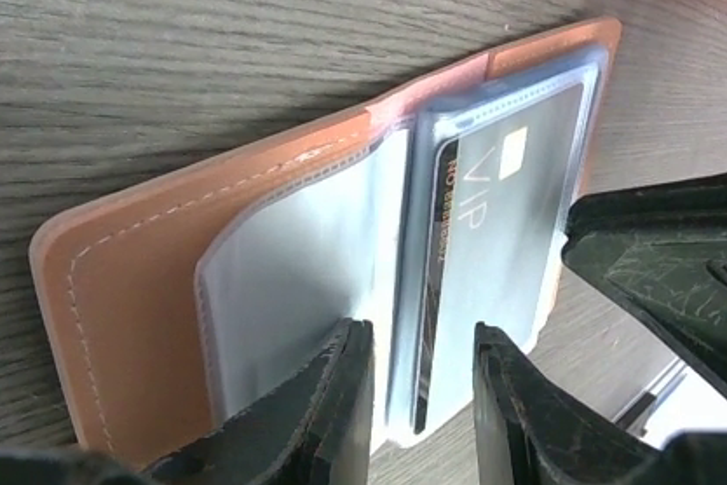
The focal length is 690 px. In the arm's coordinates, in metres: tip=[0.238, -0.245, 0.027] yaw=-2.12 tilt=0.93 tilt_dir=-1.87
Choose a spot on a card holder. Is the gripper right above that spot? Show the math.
Card holder: at (114, 260)
Where the gripper would land: (381, 313)
Offset right in the picture ≈ -0.052 m
Offset up in the picture ≈ 0.049 m
Picture right, in the arm's axes = (cos(yaw), sin(yaw)) = (cos(-2.12), sin(-2.12)) = (-0.522, -0.853)
Picture up, in the arm's axes = (-sin(yaw), cos(yaw)) = (0.853, -0.522)
Move = offset right × picture right + offset up × picture up = -0.052 × (-0.522, -0.853) + 0.049 × (0.853, -0.522) = (0.069, 0.019) m
New position = tip + move = (0.238, -0.245) + (0.069, 0.019) = (0.307, -0.226) m
Length of the move = √(0.069² + 0.019²) = 0.072 m
Lined up (within 0.02 m)? 0.072 ≥ 0.02, so no
